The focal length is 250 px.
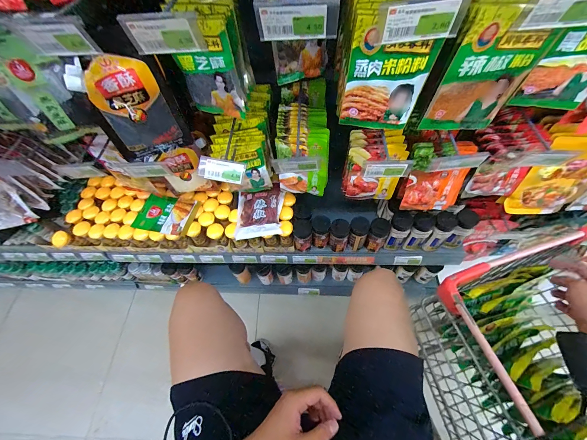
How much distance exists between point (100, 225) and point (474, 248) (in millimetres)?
1244

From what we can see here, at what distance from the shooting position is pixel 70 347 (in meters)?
1.343

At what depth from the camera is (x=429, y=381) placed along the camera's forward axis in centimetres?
54.5

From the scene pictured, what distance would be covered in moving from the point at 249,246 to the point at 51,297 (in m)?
0.962

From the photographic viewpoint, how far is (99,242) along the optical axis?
789mm

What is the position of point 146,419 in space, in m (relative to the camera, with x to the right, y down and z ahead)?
(-0.636, 0.861, 1.090)

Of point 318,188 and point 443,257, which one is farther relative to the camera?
point 443,257

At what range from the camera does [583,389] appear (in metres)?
0.317

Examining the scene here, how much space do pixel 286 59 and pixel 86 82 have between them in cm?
37.0

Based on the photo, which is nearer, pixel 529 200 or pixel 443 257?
pixel 529 200

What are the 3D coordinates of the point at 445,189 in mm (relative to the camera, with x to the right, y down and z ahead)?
(366, -73, 607)

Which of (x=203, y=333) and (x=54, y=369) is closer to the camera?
(x=203, y=333)

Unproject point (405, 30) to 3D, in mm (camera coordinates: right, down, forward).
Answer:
(138, -233, 311)

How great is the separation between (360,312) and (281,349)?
0.654m

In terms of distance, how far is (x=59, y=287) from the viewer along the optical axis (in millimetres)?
990

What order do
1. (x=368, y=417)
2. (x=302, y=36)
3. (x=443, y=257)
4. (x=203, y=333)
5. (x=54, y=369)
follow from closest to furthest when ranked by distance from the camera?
1. (x=302, y=36)
2. (x=368, y=417)
3. (x=203, y=333)
4. (x=443, y=257)
5. (x=54, y=369)

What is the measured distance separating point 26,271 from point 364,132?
4.141ft

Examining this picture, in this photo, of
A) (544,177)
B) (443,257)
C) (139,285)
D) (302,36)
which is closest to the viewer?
(302,36)

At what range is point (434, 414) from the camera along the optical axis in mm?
520

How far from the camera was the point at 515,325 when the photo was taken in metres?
0.493

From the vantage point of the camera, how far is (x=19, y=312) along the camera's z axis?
1.125 meters

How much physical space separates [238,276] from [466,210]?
76.9 cm

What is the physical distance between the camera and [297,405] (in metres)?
0.366
